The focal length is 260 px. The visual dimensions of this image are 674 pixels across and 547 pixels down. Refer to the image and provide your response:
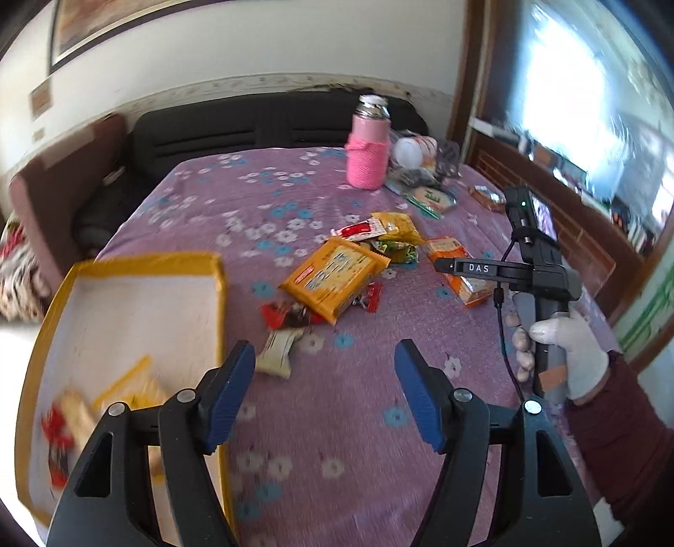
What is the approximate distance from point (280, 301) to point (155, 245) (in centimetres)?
21.6

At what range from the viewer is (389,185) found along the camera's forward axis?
1.653ft

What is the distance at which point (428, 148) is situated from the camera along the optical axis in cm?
55.1

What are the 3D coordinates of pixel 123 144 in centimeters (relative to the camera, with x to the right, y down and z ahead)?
(-127.0, -83.6, 111.2)

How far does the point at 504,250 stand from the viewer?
375 mm

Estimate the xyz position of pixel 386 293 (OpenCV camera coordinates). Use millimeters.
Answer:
(73, 20, 299)

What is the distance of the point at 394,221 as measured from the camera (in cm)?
36.2

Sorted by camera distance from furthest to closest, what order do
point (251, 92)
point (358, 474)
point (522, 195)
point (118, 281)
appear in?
1. point (251, 92)
2. point (118, 281)
3. point (522, 195)
4. point (358, 474)

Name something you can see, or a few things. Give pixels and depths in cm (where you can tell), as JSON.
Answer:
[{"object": "white wrapped candy", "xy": [277, 345], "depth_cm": 22.0}, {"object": "yellow-rimmed box", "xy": [211, 269]}, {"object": "black sofa", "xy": [252, 122], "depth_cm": 122.3}, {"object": "yellow biscuit pack", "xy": [333, 277], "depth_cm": 26.9}]

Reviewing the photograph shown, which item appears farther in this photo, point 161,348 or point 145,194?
point 145,194

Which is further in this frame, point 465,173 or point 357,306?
point 465,173

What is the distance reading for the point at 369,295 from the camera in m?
0.286

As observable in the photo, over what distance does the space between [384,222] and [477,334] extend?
202mm

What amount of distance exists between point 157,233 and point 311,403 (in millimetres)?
333

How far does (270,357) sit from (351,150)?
401mm

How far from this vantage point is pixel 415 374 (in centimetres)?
8.7

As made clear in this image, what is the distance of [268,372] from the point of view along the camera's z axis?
207 mm

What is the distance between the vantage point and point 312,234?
0.366 meters
